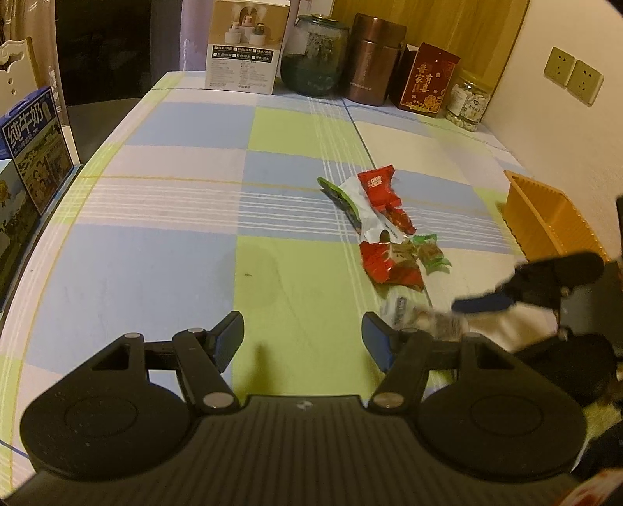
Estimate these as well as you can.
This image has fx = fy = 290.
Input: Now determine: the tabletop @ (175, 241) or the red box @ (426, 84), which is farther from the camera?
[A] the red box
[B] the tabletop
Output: [A] the red box
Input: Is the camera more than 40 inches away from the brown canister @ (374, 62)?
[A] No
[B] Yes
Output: [A] No
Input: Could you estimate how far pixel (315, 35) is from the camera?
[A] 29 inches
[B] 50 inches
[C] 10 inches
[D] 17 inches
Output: [D] 17 inches
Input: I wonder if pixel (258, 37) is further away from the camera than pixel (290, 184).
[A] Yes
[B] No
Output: [A] Yes
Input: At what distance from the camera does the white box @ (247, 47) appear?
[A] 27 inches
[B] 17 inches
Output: [B] 17 inches
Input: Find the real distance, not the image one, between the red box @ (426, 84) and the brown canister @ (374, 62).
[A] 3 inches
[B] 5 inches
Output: [B] 5 inches
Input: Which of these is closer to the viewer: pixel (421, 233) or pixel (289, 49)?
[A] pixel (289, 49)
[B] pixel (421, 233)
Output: [B] pixel (421, 233)
